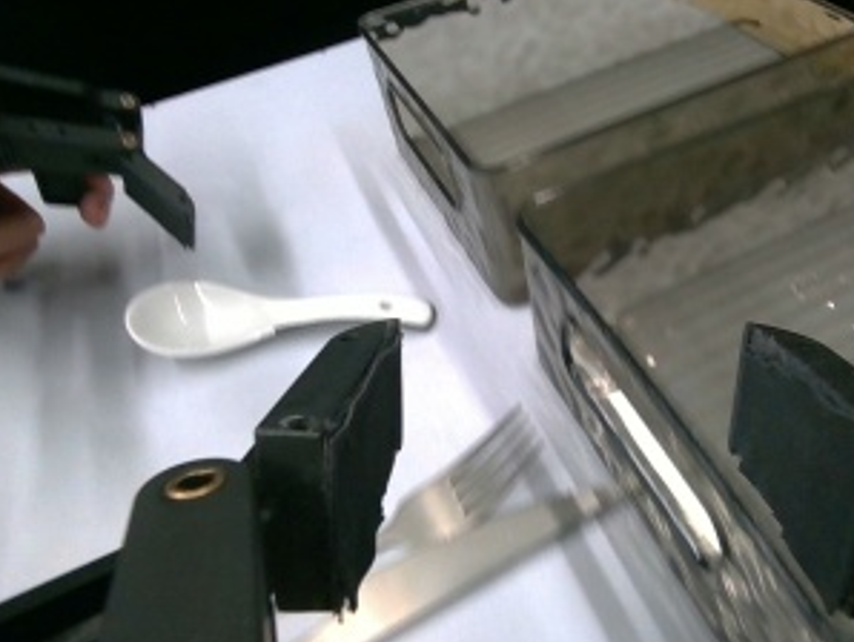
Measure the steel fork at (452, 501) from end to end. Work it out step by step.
Physical span ≈ 6.3 cm
Edge pixels: (399, 545), (534, 435)
Span in the image = √((534 − 399)² + (545 − 435)²) = 174 px
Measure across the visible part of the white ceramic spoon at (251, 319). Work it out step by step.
Physical span ≈ 13.5 cm
Edge pixels: (127, 319), (431, 319)
Span in the image = 431 − 127 = 304 px
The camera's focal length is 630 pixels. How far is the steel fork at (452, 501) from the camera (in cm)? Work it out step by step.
Depth = focal length × physical span ÷ span in the image = 630 × 6.3 ÷ 174 = 22.8 cm
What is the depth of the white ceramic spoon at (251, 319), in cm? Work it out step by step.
Depth = focal length × physical span ÷ span in the image = 630 × 13.5 ÷ 304 = 28.0 cm
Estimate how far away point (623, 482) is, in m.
0.211
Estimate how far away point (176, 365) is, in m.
0.285
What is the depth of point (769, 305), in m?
0.263
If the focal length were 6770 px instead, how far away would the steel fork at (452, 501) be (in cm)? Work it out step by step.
Depth = focal length × physical span ÷ span in the image = 6770 × 6.3 ÷ 174 = 245.1 cm
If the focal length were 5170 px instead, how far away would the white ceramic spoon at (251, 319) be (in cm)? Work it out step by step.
Depth = focal length × physical span ÷ span in the image = 5170 × 13.5 ÷ 304 = 229.6 cm
